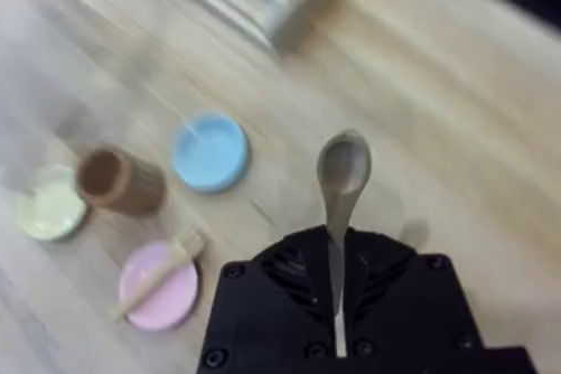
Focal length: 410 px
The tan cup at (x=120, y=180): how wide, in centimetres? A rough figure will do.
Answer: My estimate is 6 centimetres.
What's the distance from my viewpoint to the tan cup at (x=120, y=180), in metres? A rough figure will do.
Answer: Its depth is about 0.37 metres.
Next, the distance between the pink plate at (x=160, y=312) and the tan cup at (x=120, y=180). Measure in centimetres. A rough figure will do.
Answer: 13 centimetres
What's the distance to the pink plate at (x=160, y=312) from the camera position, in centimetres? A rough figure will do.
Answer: 38 centimetres, roughly.
